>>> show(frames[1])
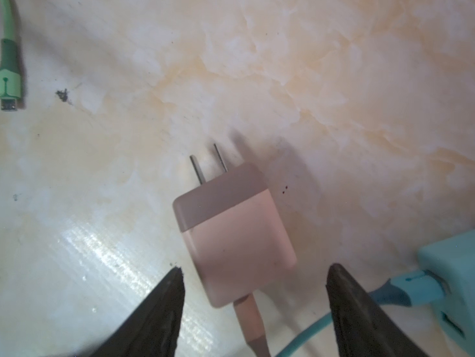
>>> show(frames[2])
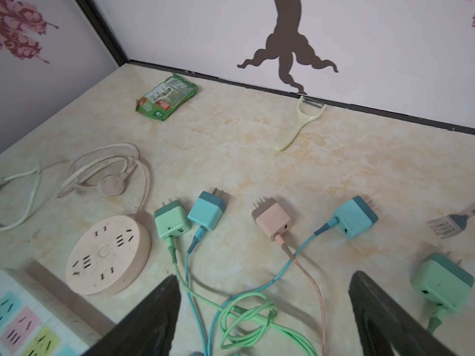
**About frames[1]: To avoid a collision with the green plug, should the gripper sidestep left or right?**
right

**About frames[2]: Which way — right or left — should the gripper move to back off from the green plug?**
left

